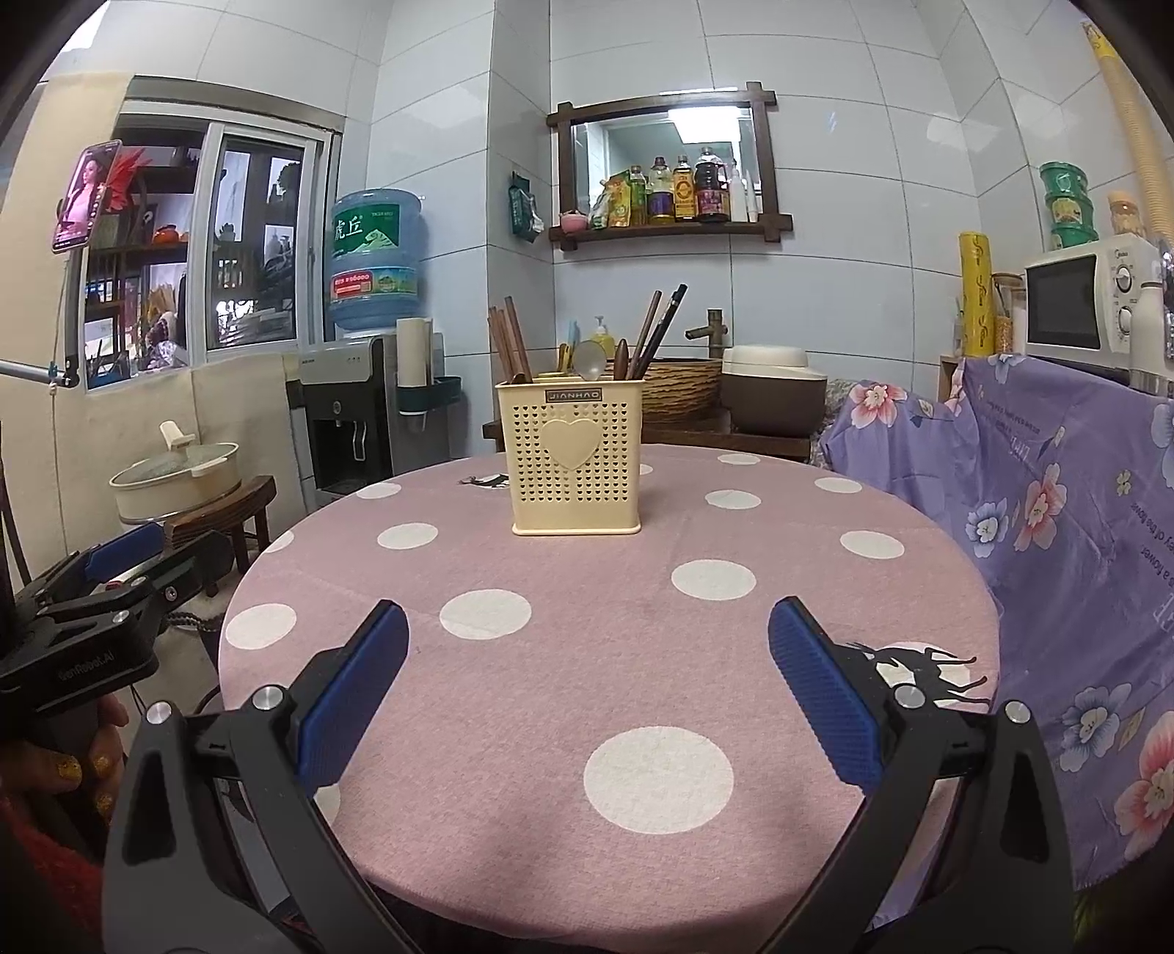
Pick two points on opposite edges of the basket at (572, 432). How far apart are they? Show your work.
True size: about 13.1 cm
Edges: (506, 455), (639, 455)
Size in the image = 639 - 506 = 133 px
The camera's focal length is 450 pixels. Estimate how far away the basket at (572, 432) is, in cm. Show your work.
Distance = focal length * true size / size in the image = 450 * 13.1 / 133 = 44.3 cm
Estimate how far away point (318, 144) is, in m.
0.939
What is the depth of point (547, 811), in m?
0.161
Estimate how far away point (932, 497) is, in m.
0.697
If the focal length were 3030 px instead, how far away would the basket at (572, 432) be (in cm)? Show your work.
Distance = focal length * true size / size in the image = 3030 * 13.1 / 133 = 298.4 cm
